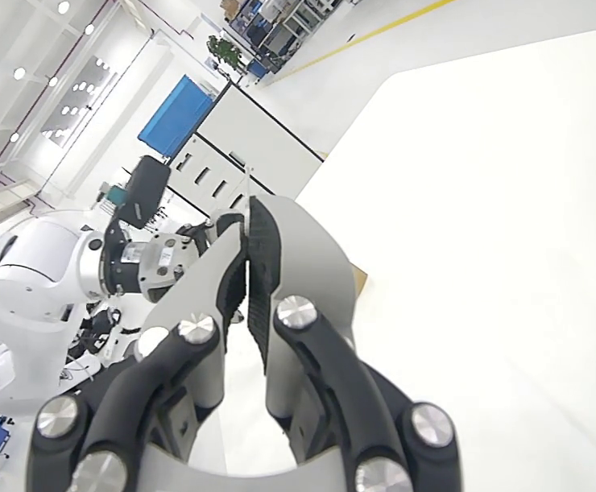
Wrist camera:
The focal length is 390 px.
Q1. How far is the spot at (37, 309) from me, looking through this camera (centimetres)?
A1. 38.4

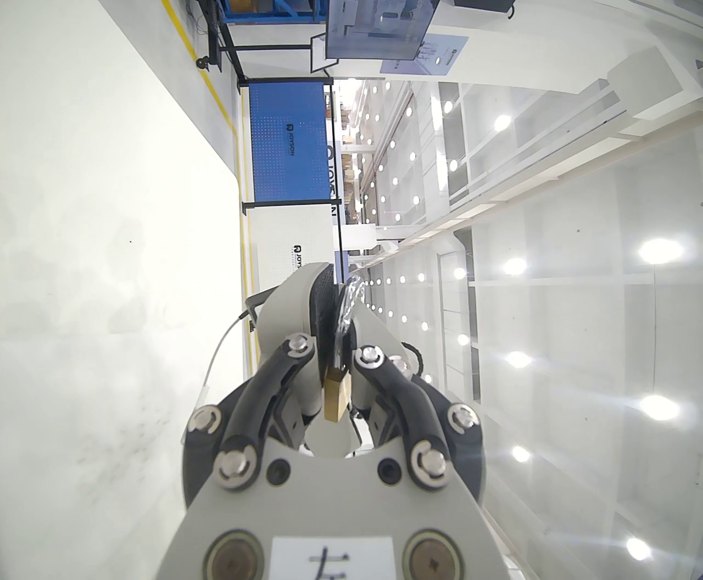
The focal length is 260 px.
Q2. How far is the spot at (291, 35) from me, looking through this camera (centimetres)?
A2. 250.6

